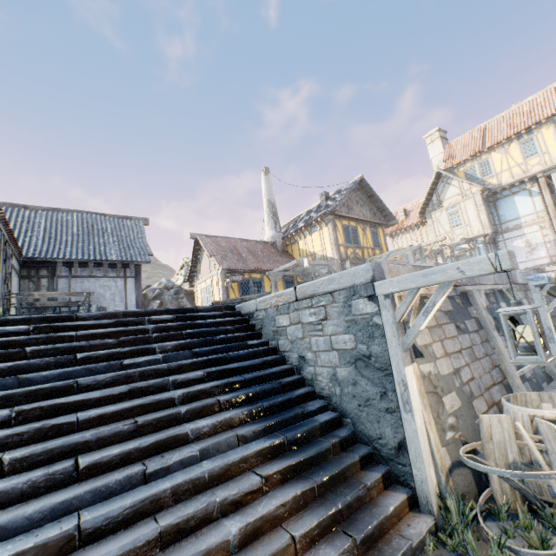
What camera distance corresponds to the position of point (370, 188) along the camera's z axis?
771 inches

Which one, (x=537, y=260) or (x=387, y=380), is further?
(x=537, y=260)

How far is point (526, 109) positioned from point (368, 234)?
553 inches

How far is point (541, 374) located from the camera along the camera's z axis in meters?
6.70

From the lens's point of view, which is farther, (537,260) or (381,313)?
(537,260)

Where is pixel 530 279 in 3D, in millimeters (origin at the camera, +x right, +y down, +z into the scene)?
(6706, 35, 7387)

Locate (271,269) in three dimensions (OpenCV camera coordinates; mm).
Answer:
(-405, -513, 17266)

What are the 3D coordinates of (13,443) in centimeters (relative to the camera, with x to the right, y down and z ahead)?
(-282, 176, 296)

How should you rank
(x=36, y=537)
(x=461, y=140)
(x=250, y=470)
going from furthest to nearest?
1. (x=461, y=140)
2. (x=250, y=470)
3. (x=36, y=537)

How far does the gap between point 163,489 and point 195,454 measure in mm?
503

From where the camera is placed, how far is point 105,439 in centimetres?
322

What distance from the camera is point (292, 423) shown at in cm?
413

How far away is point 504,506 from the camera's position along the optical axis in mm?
3281

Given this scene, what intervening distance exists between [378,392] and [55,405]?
4140 millimetres

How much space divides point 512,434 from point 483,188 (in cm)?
2179

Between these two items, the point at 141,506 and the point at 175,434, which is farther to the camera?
the point at 175,434

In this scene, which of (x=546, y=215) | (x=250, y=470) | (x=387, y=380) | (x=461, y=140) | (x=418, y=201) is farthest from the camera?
(x=418, y=201)

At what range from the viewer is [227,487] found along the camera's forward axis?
301 cm

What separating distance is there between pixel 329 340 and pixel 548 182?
24.2 m

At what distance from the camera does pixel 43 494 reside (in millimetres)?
2658

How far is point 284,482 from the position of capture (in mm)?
3307

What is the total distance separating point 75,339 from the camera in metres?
4.66

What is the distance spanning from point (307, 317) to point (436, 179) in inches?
901
